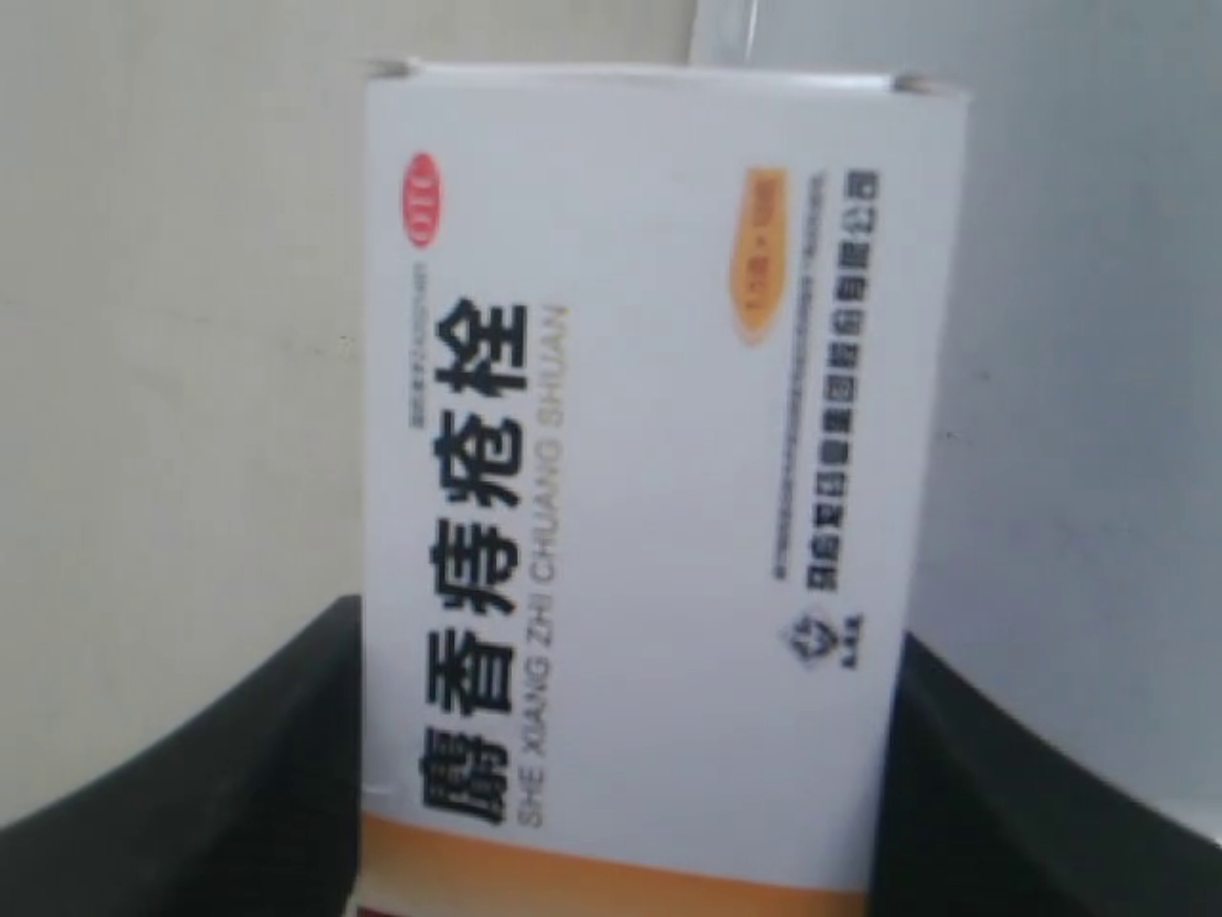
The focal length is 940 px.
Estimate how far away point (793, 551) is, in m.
0.093
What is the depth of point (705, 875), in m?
0.100
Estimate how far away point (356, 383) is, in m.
0.247
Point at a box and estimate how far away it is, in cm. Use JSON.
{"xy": [655, 304], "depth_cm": 9.1}
